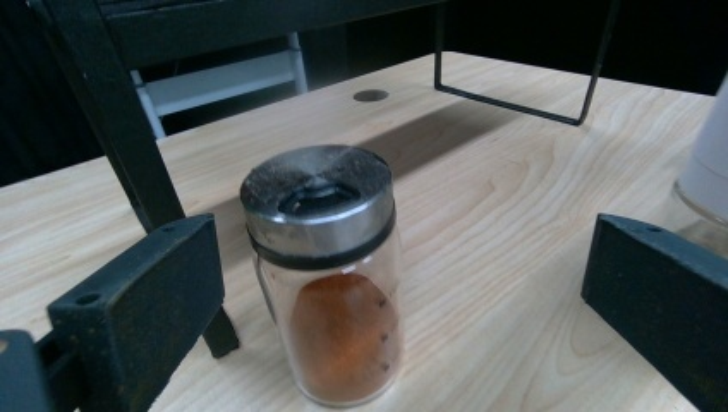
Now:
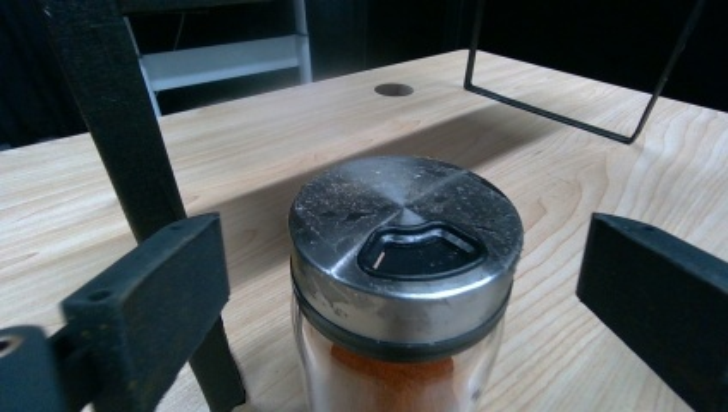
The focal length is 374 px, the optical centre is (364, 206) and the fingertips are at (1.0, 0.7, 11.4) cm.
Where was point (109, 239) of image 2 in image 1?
[128, 240]
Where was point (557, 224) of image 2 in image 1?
[502, 198]
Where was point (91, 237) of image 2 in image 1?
[113, 240]
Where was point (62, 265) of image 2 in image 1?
[92, 263]
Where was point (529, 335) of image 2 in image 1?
[467, 285]
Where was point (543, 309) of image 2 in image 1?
[481, 265]
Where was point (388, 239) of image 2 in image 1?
[302, 196]
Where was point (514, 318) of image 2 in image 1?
[456, 274]
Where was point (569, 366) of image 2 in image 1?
[495, 305]
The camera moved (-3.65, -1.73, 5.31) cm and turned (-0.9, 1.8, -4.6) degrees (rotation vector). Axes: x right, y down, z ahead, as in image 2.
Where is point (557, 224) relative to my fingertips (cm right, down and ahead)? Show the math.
In image 1: (502, 198)
Lens distortion: small
Without the rotation = (502, 198) rotated by (0.9, -1.8, 4.6) degrees = (489, 203)
Parallax in x = 489 - 557 = -68 px
Pixels from centre = 489 - 364 = 125 px
Depth = (focal length × move right - pixels from centre × move ahead) / parallax = (374 × (-3.65) - 125 × 5.31) / (-68) = (-1365.1 - 663.75) / (-68) = -2028.85 / (-68) = 29.8 cm
Right of the camera = (x - centre x) × depth / focal length = (557 - 364) × 29.8 / 374 = 15.4 cm
Down from the camera = (y - centre y) × depth / focal length = (224 - 206) × 29.8 / 374 = 1.4 cm
Offset = (right, down, depth) - fingertips = (15.4, 1.4, 29.8) - (1.0, 0.7, 11.4) = (14.4, 0.7, 18.4) cm
Between the fingers? no
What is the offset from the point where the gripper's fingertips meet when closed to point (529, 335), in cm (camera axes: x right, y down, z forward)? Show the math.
In image 1: (467, 285)
Lens distortion: small
Without the rotation = (467, 285) rotated by (0.9, -1.8, 4.6) degrees = (448, 286)
Parallax in x = 448 - 529 = -81 px
Pixels from centre = 448 - 364 = 84 px
Depth = (focal length × move right - pixels from centre × move ahead) / parallax = (374 × (-3.65) - 84 × 5.31) / (-81) = (-1365.1 - 446.04) / (-81) = -1811.14 / (-81) = 22.4 cm
Right of the camera = (x - centre x) × depth / focal length = (529 - 364) × 22.4 / 374 = 9.9 cm
Down from the camera = (y - centre y) × depth / focal length = (335 - 206) × 22.4 / 374 = 7.7 cm
Offset = (right, down, depth) - fingertips = (9.9, 7.7, 22.4) - (1.0, 0.7, 11.4) = (8.9, 7.0, 11.0) cm
Between the fingers? no
